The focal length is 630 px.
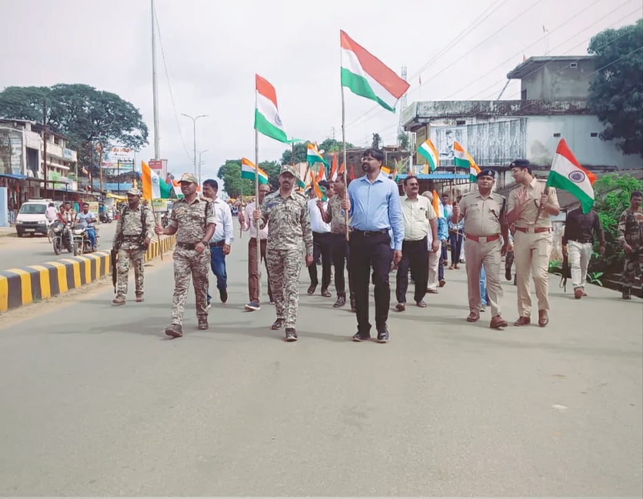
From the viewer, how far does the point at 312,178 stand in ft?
37.5

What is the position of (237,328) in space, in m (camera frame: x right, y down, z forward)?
(-0.97, 0.91, 7.30)

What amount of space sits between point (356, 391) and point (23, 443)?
2.27m

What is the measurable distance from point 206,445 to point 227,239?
522 centimetres

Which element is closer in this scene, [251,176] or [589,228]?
[589,228]

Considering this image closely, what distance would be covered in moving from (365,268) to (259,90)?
121 inches

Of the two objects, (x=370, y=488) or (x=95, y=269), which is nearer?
(x=370, y=488)

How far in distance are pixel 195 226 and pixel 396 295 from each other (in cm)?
328

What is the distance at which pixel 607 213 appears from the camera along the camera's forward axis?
13.9 meters

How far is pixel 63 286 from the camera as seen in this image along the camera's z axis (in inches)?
430

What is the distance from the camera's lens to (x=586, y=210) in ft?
27.5

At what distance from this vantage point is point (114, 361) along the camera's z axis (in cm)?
564

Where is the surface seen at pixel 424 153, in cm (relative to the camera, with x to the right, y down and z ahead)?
(257, -240, 1580)

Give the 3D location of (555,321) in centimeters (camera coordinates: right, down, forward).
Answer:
(295, 91, 800)

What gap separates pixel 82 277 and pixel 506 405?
31.4 feet

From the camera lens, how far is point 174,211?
7129 mm

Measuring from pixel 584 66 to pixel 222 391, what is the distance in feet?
142

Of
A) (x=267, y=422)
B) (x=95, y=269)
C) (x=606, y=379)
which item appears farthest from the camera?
(x=95, y=269)

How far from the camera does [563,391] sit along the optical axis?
16.3ft

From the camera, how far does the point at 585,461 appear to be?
3627 mm

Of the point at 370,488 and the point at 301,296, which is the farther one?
the point at 301,296

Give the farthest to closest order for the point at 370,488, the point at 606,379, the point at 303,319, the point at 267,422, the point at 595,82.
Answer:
1. the point at 595,82
2. the point at 303,319
3. the point at 606,379
4. the point at 267,422
5. the point at 370,488

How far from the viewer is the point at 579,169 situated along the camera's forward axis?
8.17m
